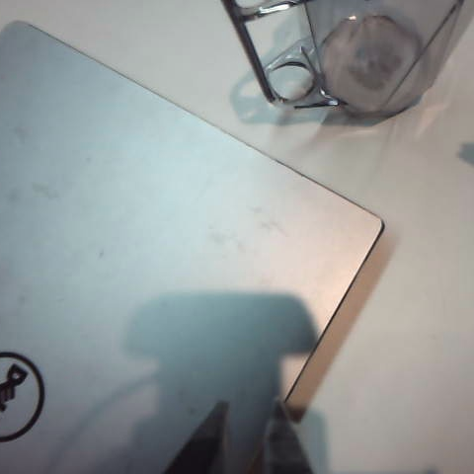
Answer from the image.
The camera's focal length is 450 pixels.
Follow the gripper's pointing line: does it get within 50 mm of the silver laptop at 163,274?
no
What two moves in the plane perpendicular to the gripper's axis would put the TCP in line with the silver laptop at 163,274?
Move the gripper 5 cm left and 4 cm down.
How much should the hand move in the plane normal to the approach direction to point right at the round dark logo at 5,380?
It's 13 cm left and 8 cm down.
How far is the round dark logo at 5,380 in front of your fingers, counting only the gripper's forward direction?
Estimated 8 cm.
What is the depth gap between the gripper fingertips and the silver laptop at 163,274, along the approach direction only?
11 cm more.
